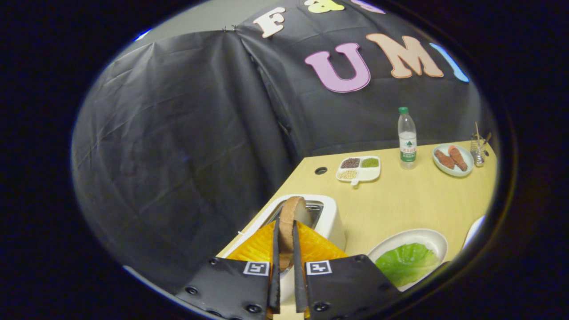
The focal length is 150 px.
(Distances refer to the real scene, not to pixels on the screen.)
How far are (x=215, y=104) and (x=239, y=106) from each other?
0.151 metres

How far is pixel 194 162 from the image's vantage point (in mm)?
554

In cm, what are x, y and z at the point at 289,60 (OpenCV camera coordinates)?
(0.7, -78.2, 70.3)

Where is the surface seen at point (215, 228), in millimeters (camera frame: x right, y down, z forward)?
(-359, 357, 594)

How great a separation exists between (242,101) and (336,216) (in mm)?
824

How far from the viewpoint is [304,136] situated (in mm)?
948

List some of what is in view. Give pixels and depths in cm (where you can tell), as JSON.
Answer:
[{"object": "toaster", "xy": [331, 222], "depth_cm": 17.1}, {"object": "bread slice", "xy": [290, 218]}, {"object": "greens", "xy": [406, 262]}]

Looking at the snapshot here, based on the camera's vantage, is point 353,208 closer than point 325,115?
Yes

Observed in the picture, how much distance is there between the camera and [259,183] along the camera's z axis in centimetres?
82.6

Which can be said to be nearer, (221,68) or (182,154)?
(182,154)

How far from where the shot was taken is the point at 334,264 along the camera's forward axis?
6.2 cm

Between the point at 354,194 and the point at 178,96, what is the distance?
2.893ft

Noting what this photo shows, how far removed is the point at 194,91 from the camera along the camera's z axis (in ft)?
1.701

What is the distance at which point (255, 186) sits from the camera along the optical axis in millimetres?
803

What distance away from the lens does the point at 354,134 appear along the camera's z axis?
0.793 m

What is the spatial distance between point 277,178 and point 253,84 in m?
0.707

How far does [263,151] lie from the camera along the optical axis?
86.1 cm

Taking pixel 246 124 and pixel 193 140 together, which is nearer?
pixel 193 140
